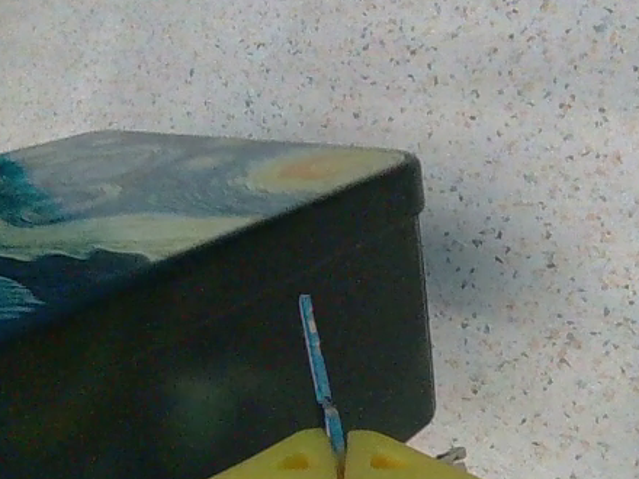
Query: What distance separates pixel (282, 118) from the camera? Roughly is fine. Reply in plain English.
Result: Approximately 32 centimeters.
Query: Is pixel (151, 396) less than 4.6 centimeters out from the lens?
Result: no
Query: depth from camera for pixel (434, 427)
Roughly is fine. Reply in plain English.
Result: Its depth is about 24 centimeters.
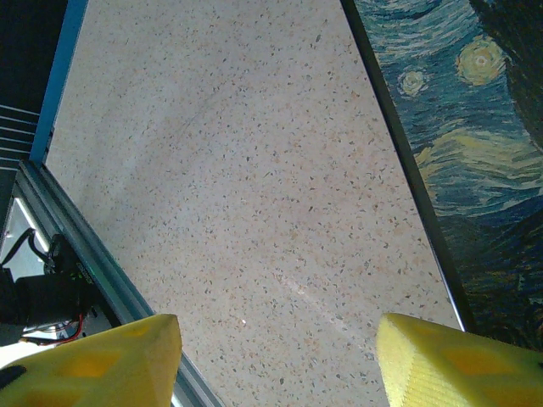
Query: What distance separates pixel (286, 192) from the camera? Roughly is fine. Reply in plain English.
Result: Approximately 25 centimeters.
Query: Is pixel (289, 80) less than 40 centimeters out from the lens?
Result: yes
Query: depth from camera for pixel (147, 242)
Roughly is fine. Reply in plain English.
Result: Its depth is about 36 centimeters.
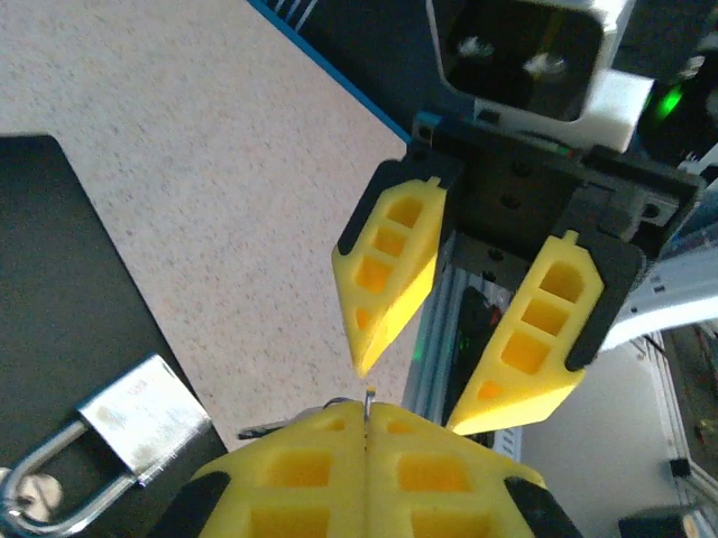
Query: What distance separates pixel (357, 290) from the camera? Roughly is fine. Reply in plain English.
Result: Approximately 14 centimeters.
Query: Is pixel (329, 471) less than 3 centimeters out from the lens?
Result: no
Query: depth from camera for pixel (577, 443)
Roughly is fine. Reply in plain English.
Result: Its depth is about 59 centimeters.
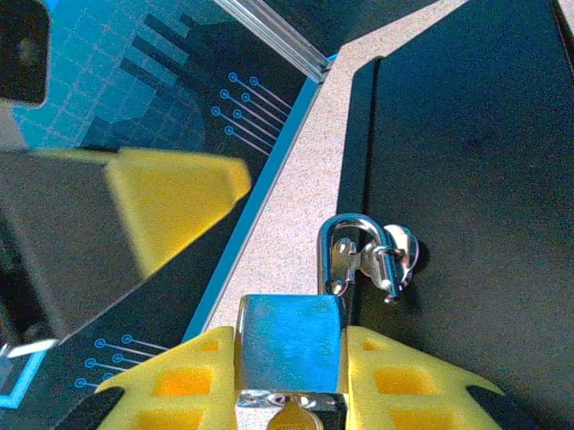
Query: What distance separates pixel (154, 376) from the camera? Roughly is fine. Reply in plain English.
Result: Approximately 7 centimeters.
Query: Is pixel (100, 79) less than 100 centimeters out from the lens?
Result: yes
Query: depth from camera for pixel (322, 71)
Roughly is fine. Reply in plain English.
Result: Its depth is about 72 centimeters.
